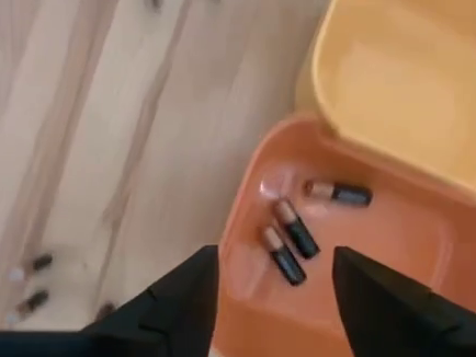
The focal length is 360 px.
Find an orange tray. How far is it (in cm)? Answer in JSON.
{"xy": [471, 249], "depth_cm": 26.0}
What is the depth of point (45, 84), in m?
0.233
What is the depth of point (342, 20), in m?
0.262
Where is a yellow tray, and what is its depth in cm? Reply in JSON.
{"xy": [446, 80], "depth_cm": 27.9}
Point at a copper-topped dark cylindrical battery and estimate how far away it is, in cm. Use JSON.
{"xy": [289, 217], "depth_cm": 25.3}
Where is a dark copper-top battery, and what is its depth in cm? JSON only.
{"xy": [329, 191], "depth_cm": 25.3}
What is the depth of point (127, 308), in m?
0.066
